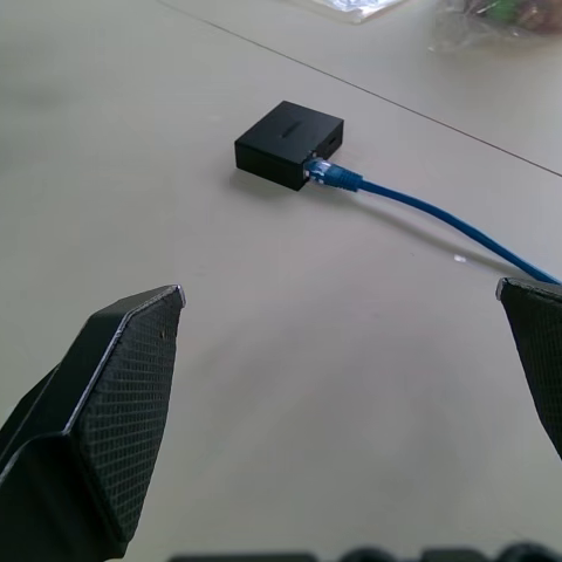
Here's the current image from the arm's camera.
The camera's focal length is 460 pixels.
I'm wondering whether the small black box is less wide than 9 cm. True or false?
True.
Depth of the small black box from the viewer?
Roughly 26.5 cm.
